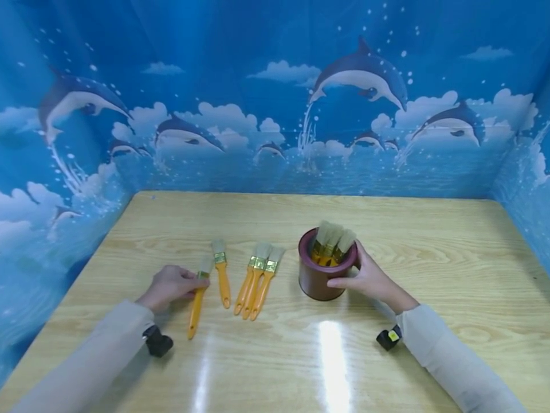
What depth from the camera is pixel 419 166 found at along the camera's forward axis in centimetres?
62.7

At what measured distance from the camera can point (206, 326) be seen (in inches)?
20.40

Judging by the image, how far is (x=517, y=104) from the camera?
492mm

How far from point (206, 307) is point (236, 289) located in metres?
0.07

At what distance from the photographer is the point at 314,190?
72.4cm

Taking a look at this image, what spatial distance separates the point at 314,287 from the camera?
524 millimetres

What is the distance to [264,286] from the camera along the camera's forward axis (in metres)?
0.56

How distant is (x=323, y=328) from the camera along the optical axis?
1.625 ft

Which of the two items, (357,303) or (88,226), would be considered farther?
(88,226)

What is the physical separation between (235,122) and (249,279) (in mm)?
372

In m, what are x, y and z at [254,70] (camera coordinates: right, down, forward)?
(-0.038, -0.283, 0.517)

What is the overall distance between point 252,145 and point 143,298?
404 mm

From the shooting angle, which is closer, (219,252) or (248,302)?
(248,302)

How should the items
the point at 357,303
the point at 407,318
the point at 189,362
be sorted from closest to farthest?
1. the point at 407,318
2. the point at 189,362
3. the point at 357,303

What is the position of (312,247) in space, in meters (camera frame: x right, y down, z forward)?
(0.069, 0.083, 0.487)

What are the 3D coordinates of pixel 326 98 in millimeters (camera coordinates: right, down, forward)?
(101, -236, 529)

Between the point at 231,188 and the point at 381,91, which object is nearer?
the point at 381,91

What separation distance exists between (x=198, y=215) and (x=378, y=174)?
0.47 metres

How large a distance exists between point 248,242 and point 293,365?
0.29m

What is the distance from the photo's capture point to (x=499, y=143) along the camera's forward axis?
0.56 meters

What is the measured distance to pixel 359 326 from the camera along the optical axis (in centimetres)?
48.9

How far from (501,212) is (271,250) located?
611 millimetres

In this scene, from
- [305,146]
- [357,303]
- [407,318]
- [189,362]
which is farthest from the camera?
[305,146]
